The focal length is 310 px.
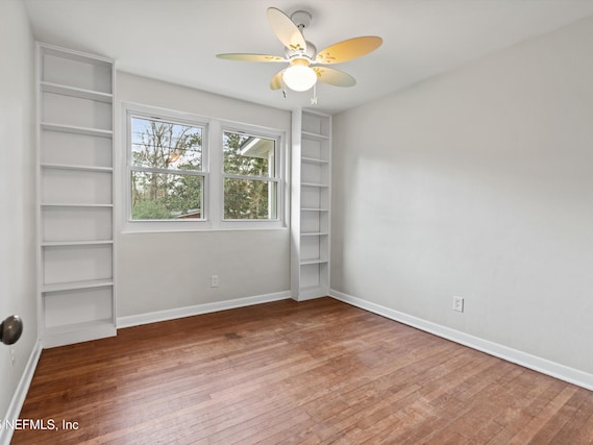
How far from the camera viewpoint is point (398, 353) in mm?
2626

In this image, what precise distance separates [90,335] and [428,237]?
10.9 feet

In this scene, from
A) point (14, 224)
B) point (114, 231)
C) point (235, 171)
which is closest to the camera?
point (14, 224)

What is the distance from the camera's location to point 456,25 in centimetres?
225

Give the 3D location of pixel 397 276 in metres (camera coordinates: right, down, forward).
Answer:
(1.12, 0.60, 3.47)

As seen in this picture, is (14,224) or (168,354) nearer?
(14,224)

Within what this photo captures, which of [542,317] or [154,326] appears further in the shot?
[154,326]

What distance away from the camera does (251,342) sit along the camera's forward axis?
2.82m

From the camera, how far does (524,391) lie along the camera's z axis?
209cm

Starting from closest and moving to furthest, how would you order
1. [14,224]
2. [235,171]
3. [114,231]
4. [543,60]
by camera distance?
[14,224]
[543,60]
[114,231]
[235,171]

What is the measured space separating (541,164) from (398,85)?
1579mm

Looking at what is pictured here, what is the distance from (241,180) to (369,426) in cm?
297

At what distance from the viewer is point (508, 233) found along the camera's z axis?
2.55m

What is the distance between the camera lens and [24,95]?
2.17 m

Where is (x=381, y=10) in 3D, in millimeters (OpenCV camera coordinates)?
(577, -1429, 2108)

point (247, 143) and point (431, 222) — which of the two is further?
point (247, 143)

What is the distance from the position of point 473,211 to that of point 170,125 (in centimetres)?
321

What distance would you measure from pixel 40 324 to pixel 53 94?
6.46 ft

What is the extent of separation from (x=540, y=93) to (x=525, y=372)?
6.92 ft

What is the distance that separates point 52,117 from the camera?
2.71m

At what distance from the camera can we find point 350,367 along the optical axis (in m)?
2.38

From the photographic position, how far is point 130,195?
10.6 feet

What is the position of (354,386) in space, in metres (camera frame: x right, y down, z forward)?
(0.40, 1.11, 2.12)
